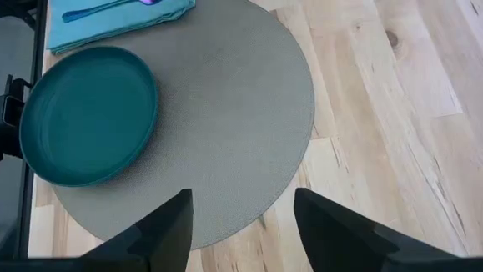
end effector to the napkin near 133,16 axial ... 348 millimetres
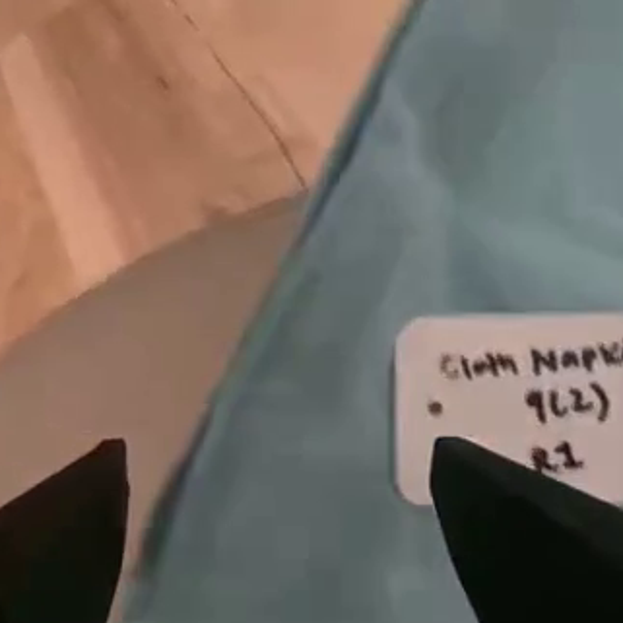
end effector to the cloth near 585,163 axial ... 78 millimetres
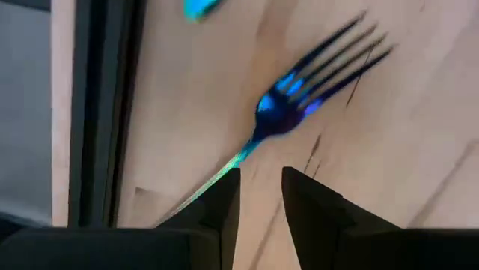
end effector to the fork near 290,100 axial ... 27 millimetres
